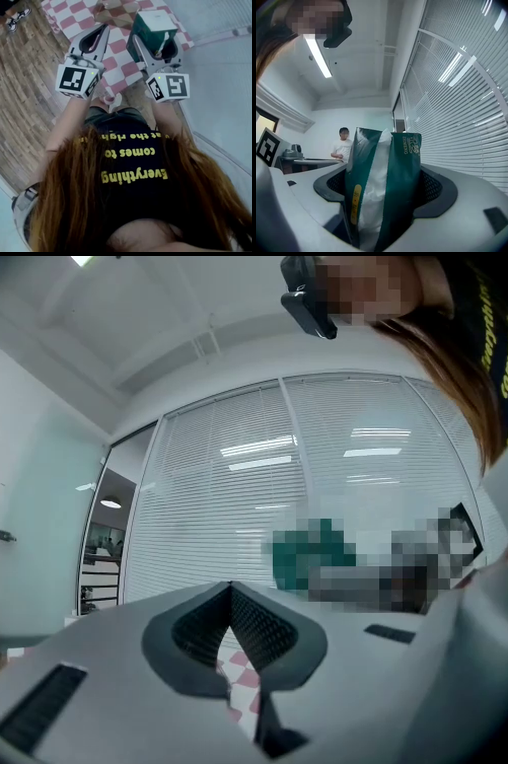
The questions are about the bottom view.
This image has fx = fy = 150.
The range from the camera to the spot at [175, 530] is 77 centimeters.
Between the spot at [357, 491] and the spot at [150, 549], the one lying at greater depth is the spot at [150, 549].
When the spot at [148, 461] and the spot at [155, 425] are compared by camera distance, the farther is the spot at [155, 425].
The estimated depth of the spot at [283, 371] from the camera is 99 centimeters.
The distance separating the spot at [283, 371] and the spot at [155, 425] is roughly 126 centimeters.
